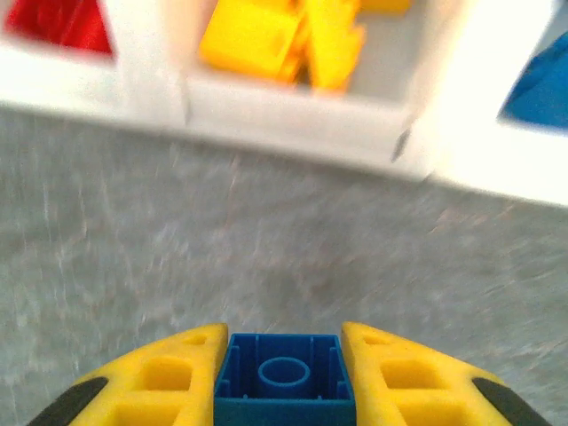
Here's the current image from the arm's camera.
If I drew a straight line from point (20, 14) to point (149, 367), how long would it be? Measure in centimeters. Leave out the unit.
20.1

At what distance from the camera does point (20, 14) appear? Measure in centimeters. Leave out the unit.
17.6

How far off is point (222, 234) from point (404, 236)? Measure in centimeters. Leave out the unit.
9.2

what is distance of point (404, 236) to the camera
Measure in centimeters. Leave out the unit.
17.1

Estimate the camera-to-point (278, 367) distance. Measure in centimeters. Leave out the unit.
8.4

